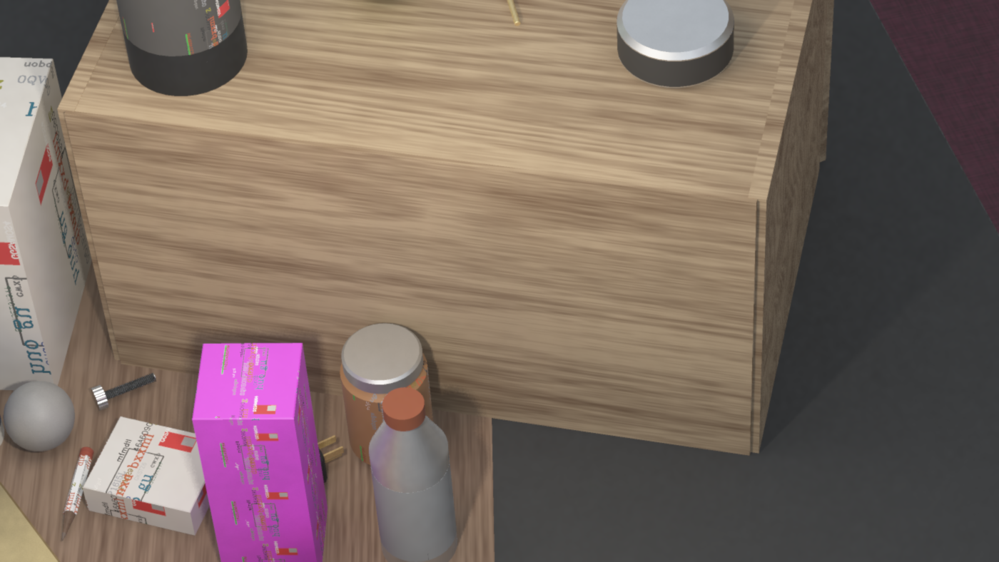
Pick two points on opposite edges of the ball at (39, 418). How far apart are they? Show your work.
True size ≈ 5.4 cm
Edges: (39, 381), (39, 451)
Apparent size = 451 − 381 = 70 px
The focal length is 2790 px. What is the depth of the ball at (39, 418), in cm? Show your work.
Depth = focal length × true size / apparent size = 2790 × 5.4 / 70 = 215.2 cm
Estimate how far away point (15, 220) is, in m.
2.082
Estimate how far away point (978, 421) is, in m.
2.153
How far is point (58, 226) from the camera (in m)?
2.205
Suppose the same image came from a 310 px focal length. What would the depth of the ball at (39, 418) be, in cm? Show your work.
Depth = focal length × true size / apparent size = 310 × 5.4 / 70 = 23.9 cm
